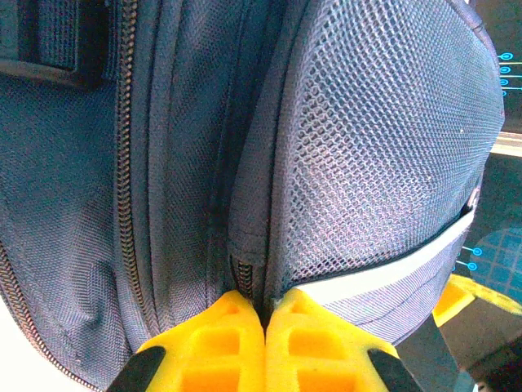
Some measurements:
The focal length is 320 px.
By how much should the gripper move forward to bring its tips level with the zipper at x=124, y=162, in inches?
0.6 inches or so.
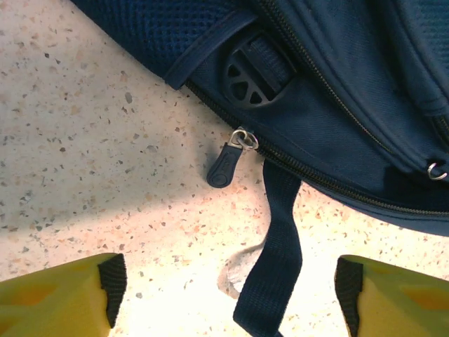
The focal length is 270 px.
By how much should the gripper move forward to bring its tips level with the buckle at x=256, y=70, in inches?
2.2 inches or so.
